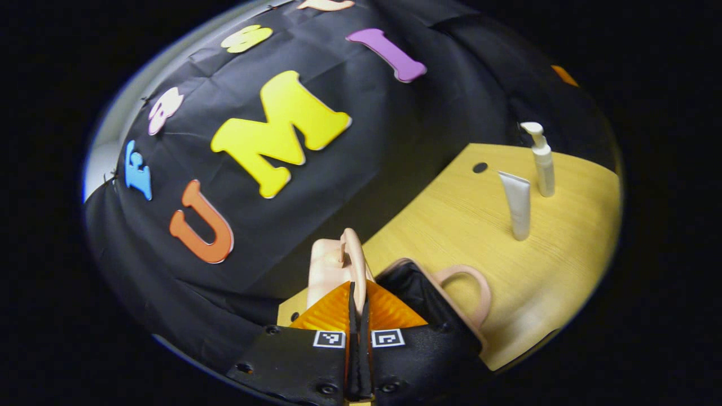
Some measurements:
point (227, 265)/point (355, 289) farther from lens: point (227, 265)
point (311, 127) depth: 41.8 centimetres
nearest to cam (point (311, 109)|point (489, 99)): point (311, 109)
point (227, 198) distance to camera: 42.7 centimetres
